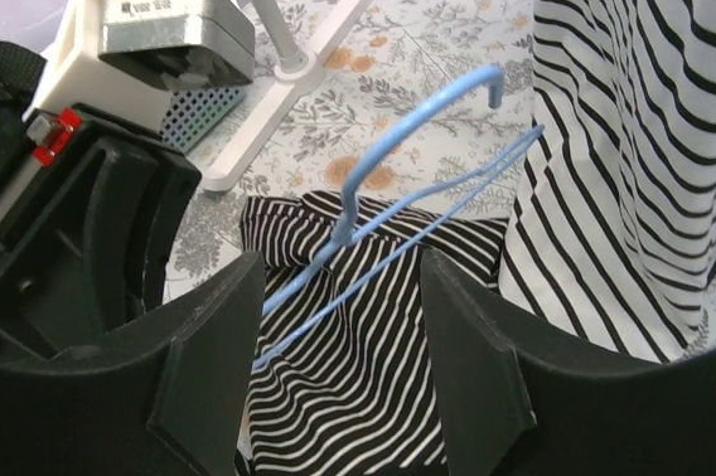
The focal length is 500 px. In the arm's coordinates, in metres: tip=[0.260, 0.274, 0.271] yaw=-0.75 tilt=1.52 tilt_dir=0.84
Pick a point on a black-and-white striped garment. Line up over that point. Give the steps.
Black-and-white striped garment: pixel (640, 30)
Where the gripper would land: (468, 435)
Gap right in the image ~ 0.124 m
Gap up in the image ~ 0.114 m
Image right, in the arm's axes = (cos(yaw), sin(yaw)) = (cos(-0.75), sin(-0.75)) = (0.732, -0.682)
Image up, in the arm's axes = (-sin(yaw), cos(yaw)) = (0.682, 0.732)
Move = gap right * image right + gap up * image up = 0.124 * (0.732, -0.682) + 0.114 * (0.682, 0.732) = (0.169, -0.001) m
Goal = tip + move = (0.260, 0.274) + (0.169, -0.001) = (0.429, 0.273) m
Distance to move = sqrt(0.169**2 + (-0.001)**2) = 0.169 m
Lined up already (within 0.02 m)? 0.169 >= 0.02, so no
